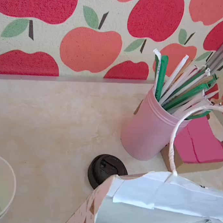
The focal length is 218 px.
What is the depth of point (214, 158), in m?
0.61
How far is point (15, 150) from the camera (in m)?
0.43
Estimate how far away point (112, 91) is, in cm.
65.8
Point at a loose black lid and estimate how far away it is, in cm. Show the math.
Location: (105, 169)
Edge pixels: (87, 176), (121, 161)
Apparent span = sqrt((121 - 87)^2 + (176 - 161)^2) = 37 px
True span: about 8.2 cm
Depth = focal length * true span / apparent span = 218 * 8.2 / 37 = 48.3 cm
